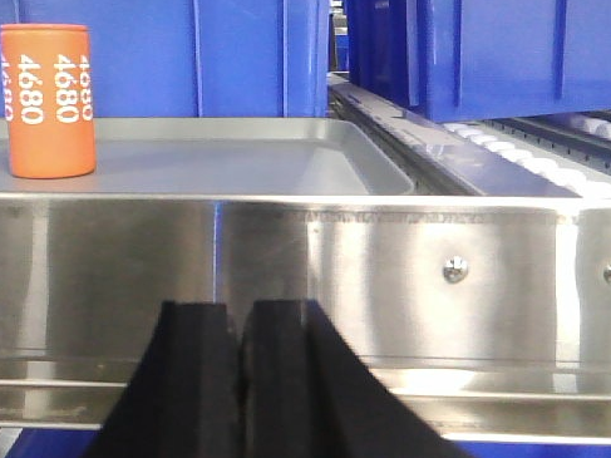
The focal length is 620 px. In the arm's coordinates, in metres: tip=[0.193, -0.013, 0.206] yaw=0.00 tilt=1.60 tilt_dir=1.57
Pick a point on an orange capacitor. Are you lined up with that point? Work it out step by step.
Orange capacitor: at (47, 101)
Spot straight below the gripper: (234, 328)
Error right in the image ≈ -0.095 m
Error up in the image ≈ 0.219 m
Image right, in the arm's axes = (cos(yaw), sin(yaw)) = (cos(0.00), sin(0.00)) = (1.000, 0.000)
Image up, in the arm's axes = (-sin(yaw), cos(yaw)) = (0.000, 1.000)
Move = error right × image right + error up × image up = -0.095 × (1.000, 0.000) + 0.219 × (0.000, 1.000) = (-0.095, 0.219) m
New position = tip + move = (0.193, -0.013) + (-0.095, 0.219) = (0.098, 0.206) m
Length of the move = √((-0.095)² + 0.219²) = 0.239 m
Lined up (within 0.02 m)? 0.239 ≥ 0.02, so no
